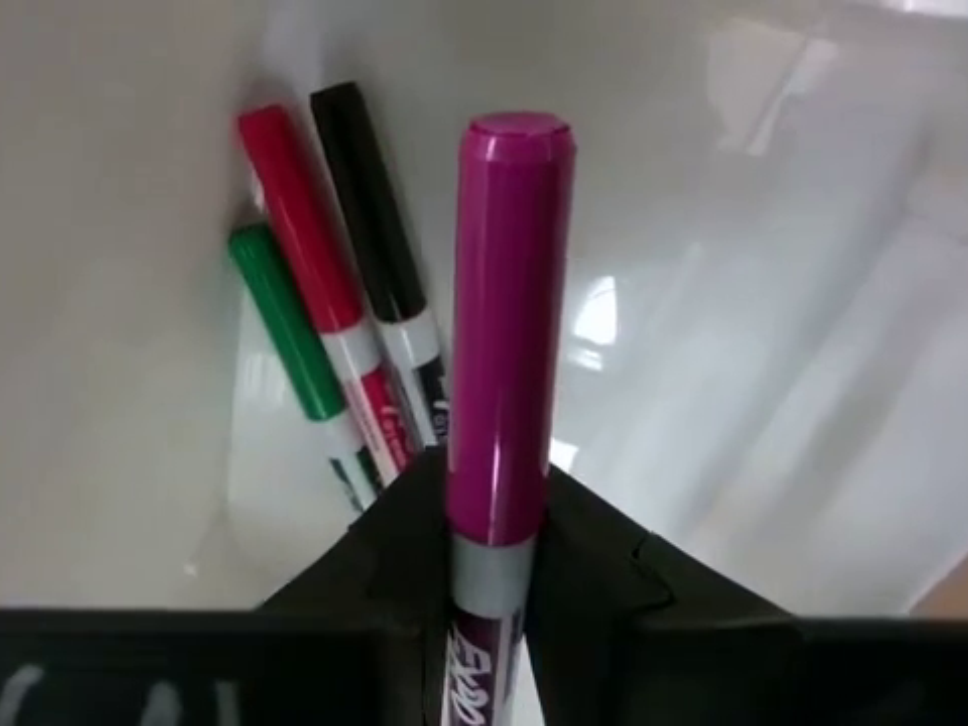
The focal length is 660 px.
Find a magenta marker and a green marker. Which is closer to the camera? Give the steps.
Magenta marker: at (517, 144), depth ≈ 5.8 cm
Green marker: at (253, 249), depth ≈ 13.4 cm
Depths: 5.8 < 13.4
Answer: magenta marker
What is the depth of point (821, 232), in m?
0.120
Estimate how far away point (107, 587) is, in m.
0.139
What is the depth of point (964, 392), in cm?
12.8
